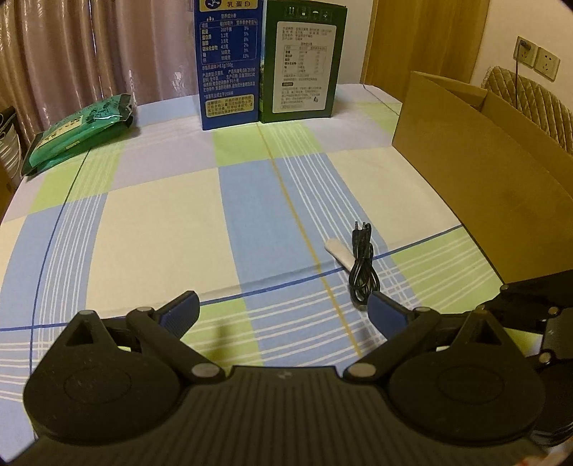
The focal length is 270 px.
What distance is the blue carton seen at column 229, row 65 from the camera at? 31.7 centimeters
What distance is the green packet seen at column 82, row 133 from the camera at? 31.3 centimeters
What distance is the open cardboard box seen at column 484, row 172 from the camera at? 23.0 centimeters
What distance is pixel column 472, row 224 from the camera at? 26.3 centimeters
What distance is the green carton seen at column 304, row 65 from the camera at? 34.6 centimeters
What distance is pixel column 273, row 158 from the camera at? 33.6 centimeters
